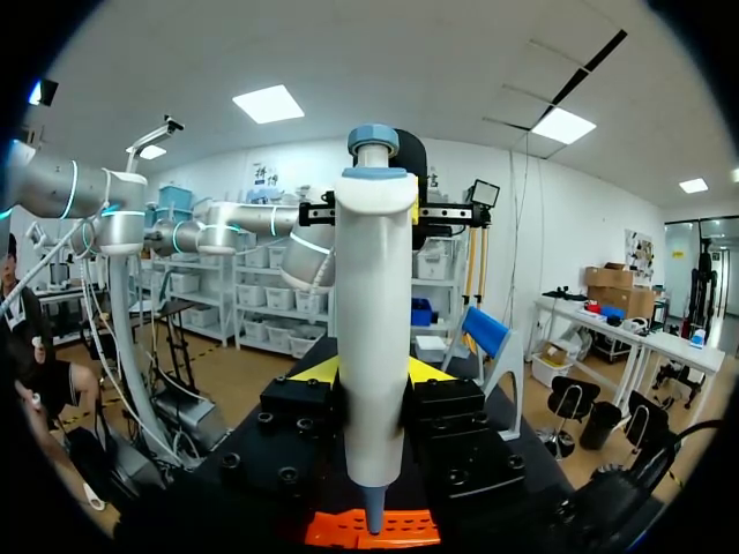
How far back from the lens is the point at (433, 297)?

It's roughly 2.69 metres from the lens.

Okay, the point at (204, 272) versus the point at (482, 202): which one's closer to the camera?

Going with the point at (482, 202).

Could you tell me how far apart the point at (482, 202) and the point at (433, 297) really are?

Estimated: 1.22 metres.

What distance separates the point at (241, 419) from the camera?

Looks like 1.27 metres.

